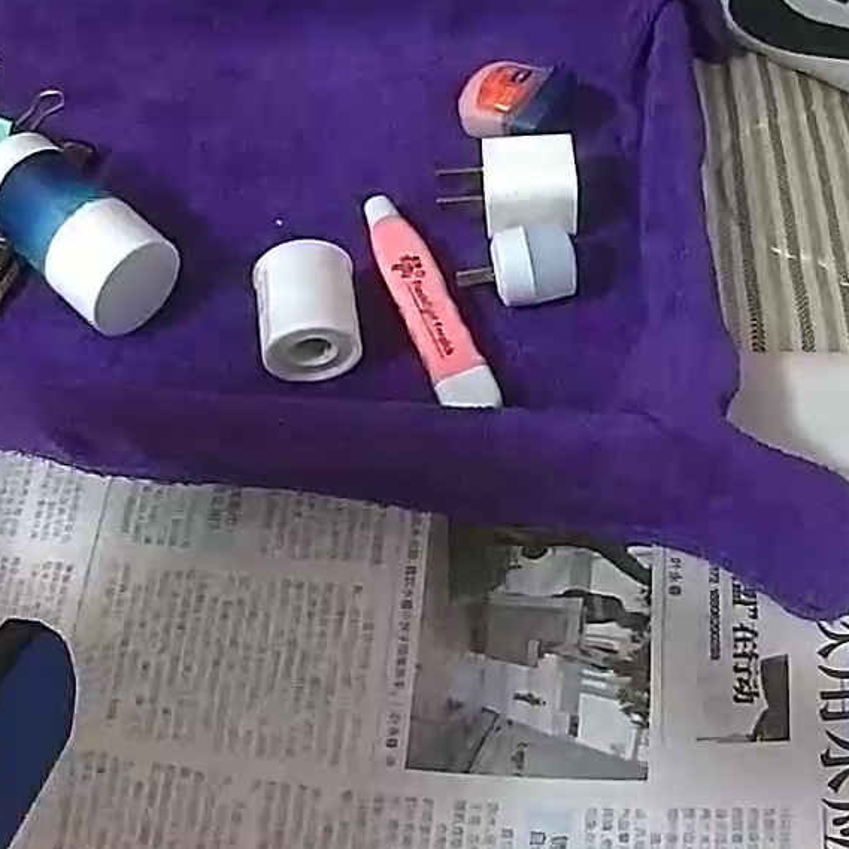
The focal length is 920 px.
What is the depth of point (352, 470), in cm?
23.7
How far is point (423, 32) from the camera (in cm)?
34.4
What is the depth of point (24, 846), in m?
0.200
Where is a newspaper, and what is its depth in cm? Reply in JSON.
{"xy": [446, 845], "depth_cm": 20.0}
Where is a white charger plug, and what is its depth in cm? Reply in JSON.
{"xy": [530, 182], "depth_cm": 27.2}
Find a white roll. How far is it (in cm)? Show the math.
Pixel: (308, 308)
Endpoints: (256, 316), (355, 306)
Apparent span = sqrt((355 - 256)^2 + (316 - 306)^2) = 100 px
True span ≈ 2.8 cm
Distance = focal length * true span / apparent span = 920 * 2.8 / 100 = 25.8 cm
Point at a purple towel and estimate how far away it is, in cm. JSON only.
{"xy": [179, 428], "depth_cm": 23.0}
